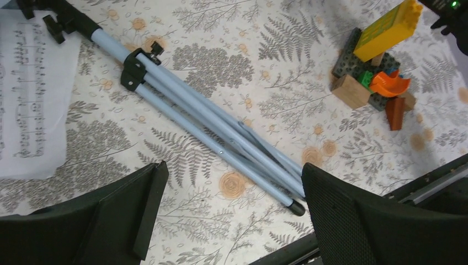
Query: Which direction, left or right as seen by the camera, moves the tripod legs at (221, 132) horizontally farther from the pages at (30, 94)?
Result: right
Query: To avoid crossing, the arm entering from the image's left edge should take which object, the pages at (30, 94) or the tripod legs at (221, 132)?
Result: the pages
